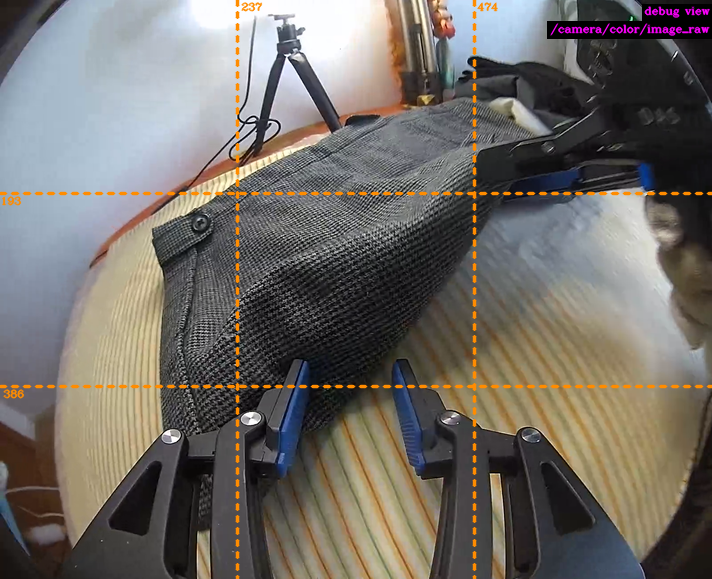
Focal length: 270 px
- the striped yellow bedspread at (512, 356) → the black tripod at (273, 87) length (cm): 40
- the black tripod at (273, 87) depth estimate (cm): 28
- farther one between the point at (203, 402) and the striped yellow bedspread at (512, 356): striped yellow bedspread at (512, 356)
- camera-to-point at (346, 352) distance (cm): 12
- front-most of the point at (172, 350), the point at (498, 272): point at (172, 350)
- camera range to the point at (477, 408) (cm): 12
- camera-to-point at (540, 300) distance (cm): 14
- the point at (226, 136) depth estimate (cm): 35
